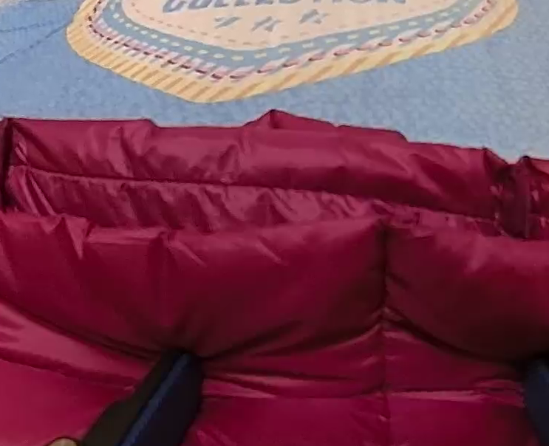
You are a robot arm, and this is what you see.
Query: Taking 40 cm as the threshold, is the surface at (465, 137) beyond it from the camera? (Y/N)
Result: N
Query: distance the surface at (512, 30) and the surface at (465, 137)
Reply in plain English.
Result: I'd say 12.2 cm.
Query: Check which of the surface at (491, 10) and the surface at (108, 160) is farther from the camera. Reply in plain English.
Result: Looks like the surface at (491, 10).
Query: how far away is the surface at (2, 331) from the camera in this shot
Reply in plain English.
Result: Estimated at 11.2 cm.
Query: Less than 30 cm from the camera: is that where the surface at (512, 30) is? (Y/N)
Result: Y
